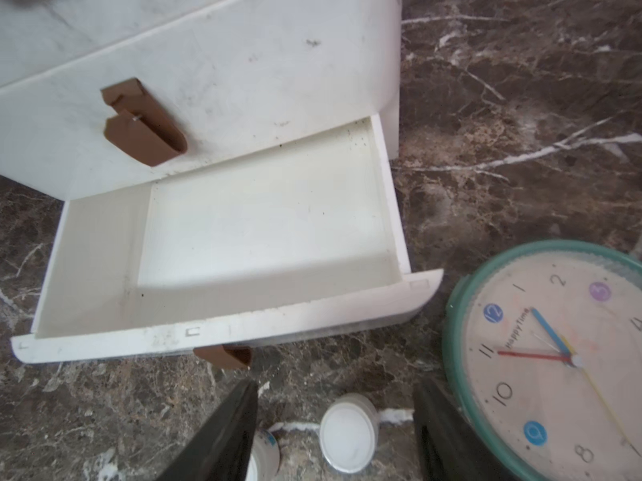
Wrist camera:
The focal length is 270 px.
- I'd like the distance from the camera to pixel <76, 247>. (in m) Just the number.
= 0.210
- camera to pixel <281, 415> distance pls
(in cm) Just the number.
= 19.8
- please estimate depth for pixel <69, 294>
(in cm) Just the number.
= 20.0
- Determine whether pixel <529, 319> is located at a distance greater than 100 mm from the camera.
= Yes
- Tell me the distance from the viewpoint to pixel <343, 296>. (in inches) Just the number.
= 5.4
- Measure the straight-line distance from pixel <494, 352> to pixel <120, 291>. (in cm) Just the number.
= 28.5
